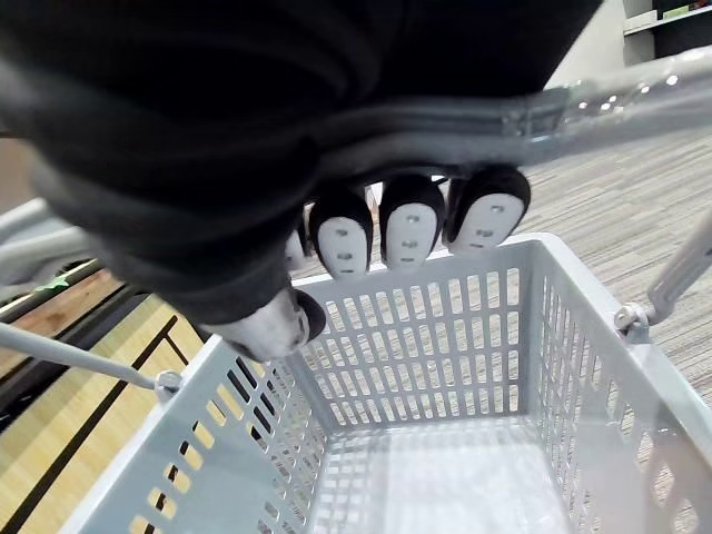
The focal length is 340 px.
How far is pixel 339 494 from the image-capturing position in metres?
0.344

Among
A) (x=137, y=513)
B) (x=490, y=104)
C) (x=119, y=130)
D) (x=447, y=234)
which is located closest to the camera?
(x=119, y=130)

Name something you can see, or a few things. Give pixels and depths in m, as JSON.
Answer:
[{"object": "basket handle", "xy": [623, 99], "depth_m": 0.074}]

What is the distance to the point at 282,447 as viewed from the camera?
309 mm

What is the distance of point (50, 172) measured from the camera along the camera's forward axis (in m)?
0.064

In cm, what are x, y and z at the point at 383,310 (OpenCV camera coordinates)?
(3.2, 2.8, 30.8)

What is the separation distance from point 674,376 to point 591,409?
0.246 feet

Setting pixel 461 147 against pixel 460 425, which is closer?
pixel 461 147

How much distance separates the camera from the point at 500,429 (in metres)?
0.342

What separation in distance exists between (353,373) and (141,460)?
20.7 centimetres

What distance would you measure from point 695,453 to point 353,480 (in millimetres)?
309

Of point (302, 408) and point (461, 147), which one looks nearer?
point (461, 147)

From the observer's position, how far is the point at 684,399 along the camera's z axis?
11.9 cm

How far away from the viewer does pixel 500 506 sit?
0.952 feet

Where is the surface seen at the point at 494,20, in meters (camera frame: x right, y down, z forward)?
(0.029, -0.051, 0.065)

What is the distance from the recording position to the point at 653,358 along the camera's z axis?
0.456 feet

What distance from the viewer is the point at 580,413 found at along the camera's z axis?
0.695 ft

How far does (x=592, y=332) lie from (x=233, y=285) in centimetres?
18.4
